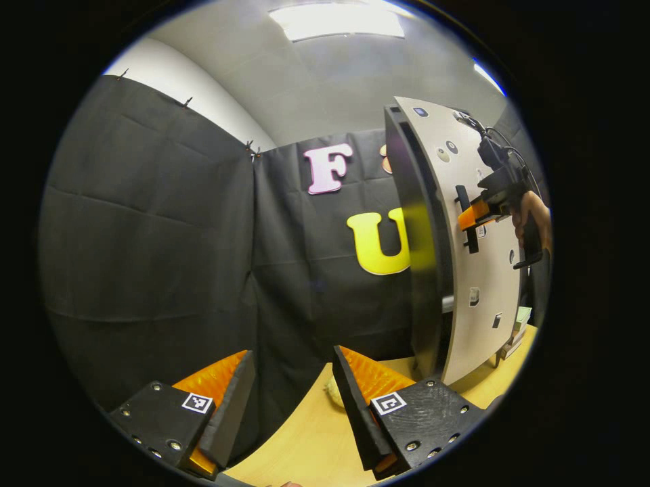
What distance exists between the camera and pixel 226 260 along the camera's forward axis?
0.945 metres

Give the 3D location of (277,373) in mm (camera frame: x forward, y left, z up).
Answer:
(898, 217, -756)

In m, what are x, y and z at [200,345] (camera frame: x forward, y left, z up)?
(0.676, 0.488, -0.477)

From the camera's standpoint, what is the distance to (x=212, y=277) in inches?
33.33

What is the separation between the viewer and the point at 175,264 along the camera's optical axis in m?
0.684

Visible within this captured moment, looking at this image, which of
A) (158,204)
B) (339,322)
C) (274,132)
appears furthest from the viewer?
(274,132)

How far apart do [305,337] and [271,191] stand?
0.900 meters

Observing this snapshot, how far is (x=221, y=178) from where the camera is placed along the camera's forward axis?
1.043 metres

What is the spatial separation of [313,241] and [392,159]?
1.764 feet

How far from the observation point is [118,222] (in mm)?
475

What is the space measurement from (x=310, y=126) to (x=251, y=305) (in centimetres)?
274.7

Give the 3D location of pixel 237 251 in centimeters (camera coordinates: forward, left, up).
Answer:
(101.7, 43.8, -4.4)

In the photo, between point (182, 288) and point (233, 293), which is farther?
point (233, 293)

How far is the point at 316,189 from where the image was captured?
41.89 inches

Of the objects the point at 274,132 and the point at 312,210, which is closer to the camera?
the point at 312,210

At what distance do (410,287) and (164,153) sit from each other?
1261mm

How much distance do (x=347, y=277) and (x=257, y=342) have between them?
1.944 ft

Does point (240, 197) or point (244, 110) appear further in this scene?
point (244, 110)

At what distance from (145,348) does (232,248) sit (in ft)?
2.240

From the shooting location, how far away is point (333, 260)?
94.1 centimetres

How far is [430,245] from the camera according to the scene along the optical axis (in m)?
0.489

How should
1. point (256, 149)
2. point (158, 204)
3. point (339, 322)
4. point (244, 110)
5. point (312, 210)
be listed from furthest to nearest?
point (244, 110) → point (256, 149) → point (312, 210) → point (339, 322) → point (158, 204)

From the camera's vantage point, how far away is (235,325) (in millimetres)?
876
